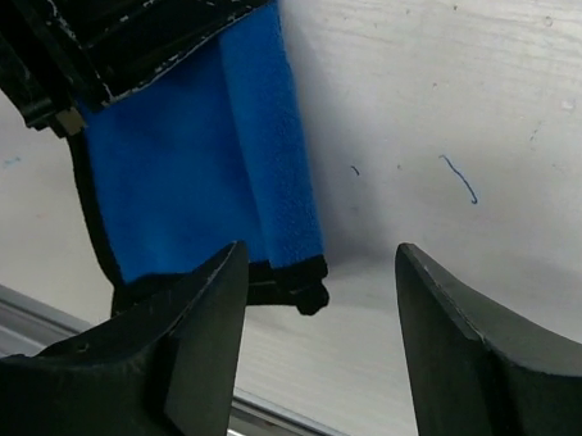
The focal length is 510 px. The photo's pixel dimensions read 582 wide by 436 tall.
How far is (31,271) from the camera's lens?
1.056 ft

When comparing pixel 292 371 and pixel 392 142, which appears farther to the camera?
pixel 292 371

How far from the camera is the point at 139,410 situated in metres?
0.07

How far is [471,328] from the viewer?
8.6cm

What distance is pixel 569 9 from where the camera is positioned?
0.562 ft

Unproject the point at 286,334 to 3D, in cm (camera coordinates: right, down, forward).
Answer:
(-0.2, 5.7, 25.1)

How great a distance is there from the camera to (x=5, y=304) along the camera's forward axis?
33.8 centimetres

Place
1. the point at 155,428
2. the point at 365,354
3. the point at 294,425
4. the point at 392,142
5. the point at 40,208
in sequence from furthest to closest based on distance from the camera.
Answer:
the point at 40,208 > the point at 294,425 > the point at 365,354 > the point at 392,142 > the point at 155,428

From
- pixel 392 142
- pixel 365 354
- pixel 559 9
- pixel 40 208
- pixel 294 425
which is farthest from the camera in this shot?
pixel 40 208

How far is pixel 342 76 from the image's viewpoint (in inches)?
8.37

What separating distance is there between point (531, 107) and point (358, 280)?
10.3cm

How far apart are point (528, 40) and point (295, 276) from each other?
0.13 m

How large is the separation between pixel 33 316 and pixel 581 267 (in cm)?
31.0

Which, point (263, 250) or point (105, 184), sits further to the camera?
point (105, 184)

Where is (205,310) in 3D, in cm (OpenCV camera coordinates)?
(-1.6, 1.8, 10.0)

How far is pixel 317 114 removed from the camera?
0.22 meters

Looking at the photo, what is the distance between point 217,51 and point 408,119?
0.09 metres

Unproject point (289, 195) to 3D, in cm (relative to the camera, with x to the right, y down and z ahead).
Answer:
(-0.1, -0.9, 20.2)

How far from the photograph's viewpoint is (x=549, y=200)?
188mm

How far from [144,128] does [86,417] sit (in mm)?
202

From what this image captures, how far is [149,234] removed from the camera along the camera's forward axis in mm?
249

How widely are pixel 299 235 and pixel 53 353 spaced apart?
13.0cm

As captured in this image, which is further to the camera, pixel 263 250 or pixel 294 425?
pixel 294 425
